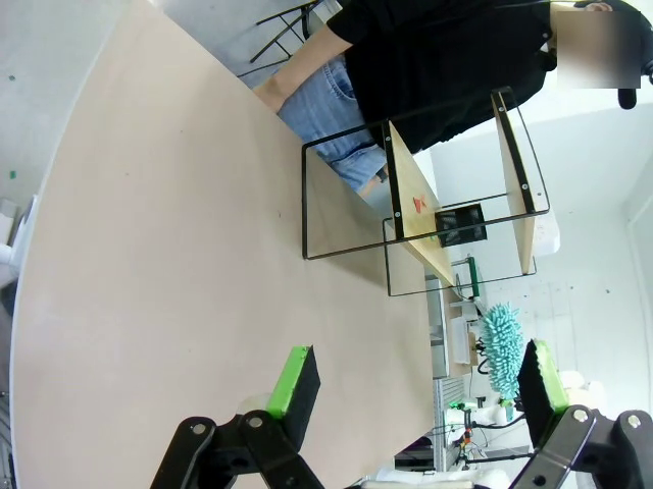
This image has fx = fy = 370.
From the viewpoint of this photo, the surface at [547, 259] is 312.0 centimetres away.
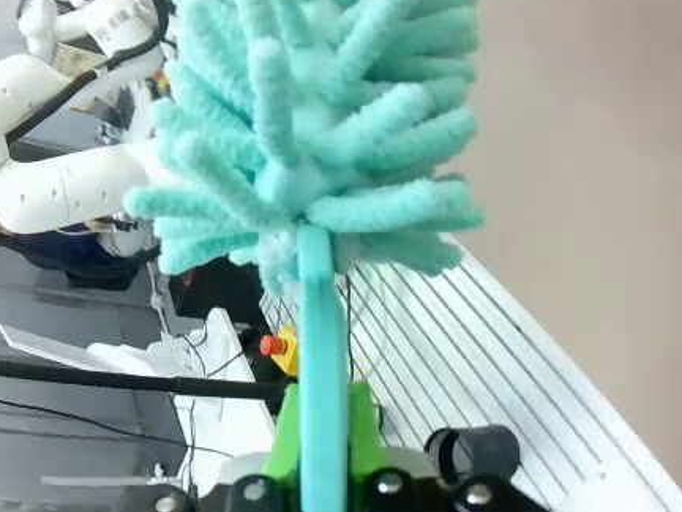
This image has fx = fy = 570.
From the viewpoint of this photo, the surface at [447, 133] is 12.4 centimetres away.
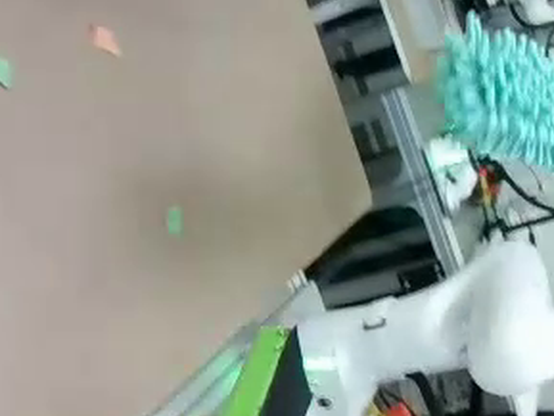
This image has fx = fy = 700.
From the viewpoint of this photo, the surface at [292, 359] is 13.3 centimetres away.
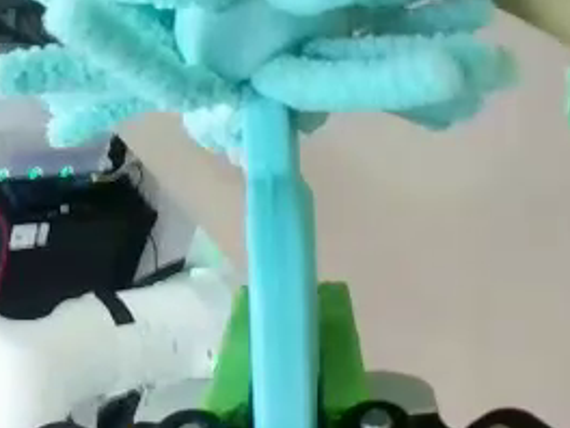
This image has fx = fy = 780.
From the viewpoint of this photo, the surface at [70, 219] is 214.1 centimetres away.
